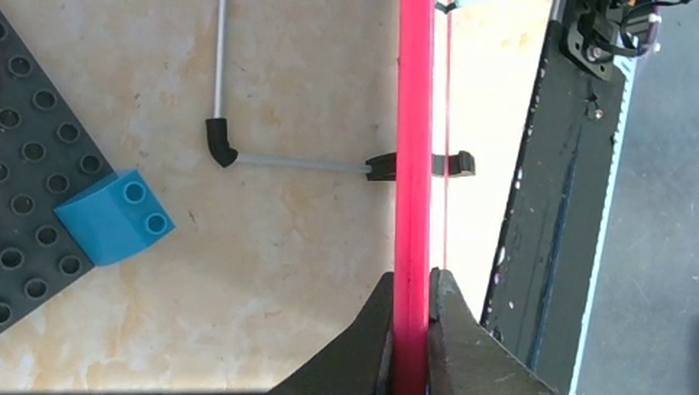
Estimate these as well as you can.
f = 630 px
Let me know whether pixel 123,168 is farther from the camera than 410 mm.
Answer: no
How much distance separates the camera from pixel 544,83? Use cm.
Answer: I'd estimate 50.7 cm.
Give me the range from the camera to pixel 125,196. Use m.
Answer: 0.269 m.
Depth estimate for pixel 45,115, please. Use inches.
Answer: That's 11.1 in.
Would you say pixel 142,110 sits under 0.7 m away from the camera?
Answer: yes
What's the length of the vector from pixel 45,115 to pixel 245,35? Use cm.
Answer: Around 11.4 cm.
